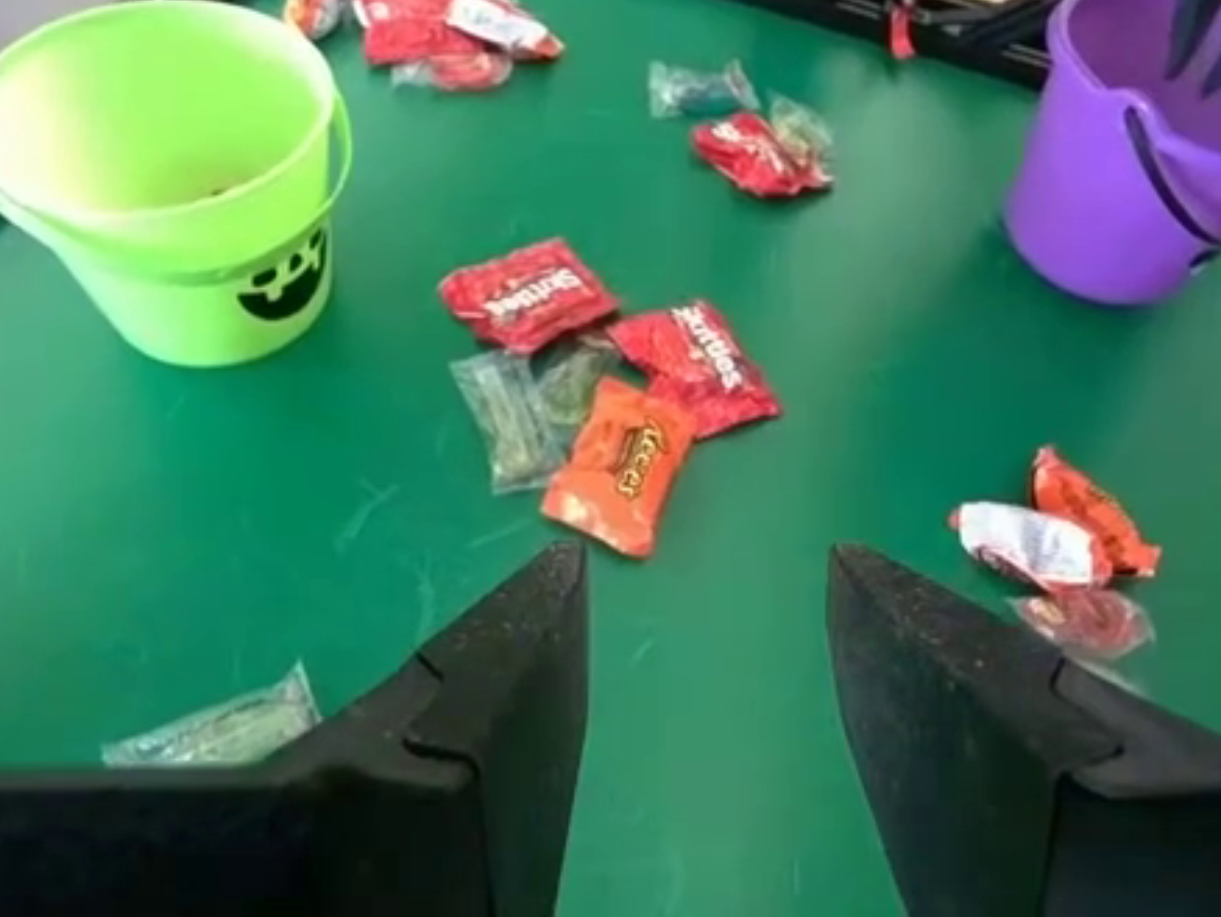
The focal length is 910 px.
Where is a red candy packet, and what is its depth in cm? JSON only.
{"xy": [525, 294], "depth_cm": 48.5}
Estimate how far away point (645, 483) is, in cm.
41.6
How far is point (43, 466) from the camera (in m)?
0.406
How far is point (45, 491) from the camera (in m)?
0.399
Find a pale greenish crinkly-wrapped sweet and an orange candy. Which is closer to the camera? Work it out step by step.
Pale greenish crinkly-wrapped sweet: at (221, 737), depth ≈ 34.5 cm
Orange candy: at (611, 483), depth ≈ 41.5 cm
Comparison: 34.5 < 41.5
Closer: pale greenish crinkly-wrapped sweet
